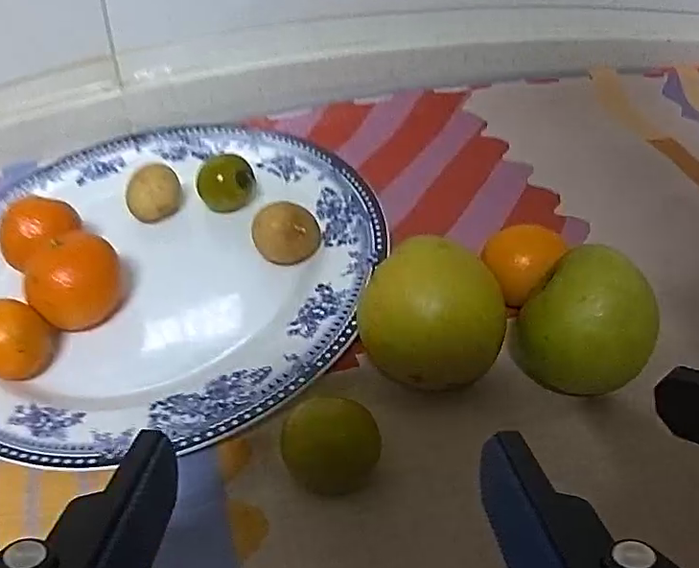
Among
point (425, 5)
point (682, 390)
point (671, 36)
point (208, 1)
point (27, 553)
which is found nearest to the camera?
point (27, 553)

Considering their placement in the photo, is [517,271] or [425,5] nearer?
[517,271]

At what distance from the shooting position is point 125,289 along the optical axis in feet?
0.788

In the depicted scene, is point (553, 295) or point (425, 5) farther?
point (425, 5)

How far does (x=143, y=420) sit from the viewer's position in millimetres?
180

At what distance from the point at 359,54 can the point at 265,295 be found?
0.579 feet

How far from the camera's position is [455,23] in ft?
1.132

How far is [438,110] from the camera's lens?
34.6cm

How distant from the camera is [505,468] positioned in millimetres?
103

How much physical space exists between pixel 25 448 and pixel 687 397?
0.631ft

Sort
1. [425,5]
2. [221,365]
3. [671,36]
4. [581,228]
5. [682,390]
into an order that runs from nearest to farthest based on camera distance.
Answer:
[682,390]
[221,365]
[581,228]
[425,5]
[671,36]

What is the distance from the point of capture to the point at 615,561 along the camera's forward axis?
7.2 centimetres

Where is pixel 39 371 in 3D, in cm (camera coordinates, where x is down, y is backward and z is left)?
(3.4, -20.5, 12.0)

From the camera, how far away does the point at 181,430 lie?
0.175 meters

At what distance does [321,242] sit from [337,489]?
115 millimetres

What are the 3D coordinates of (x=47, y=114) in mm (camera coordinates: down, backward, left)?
(-99, -299, 174)

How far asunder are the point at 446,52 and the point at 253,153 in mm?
140

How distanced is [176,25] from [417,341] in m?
0.241

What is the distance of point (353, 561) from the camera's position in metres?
0.154

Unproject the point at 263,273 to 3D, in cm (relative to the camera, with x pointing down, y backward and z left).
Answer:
(-0.4, -24.3, 3.6)

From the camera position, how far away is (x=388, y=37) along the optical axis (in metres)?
0.340

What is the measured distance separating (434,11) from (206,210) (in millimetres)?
193

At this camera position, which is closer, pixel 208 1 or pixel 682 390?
pixel 682 390
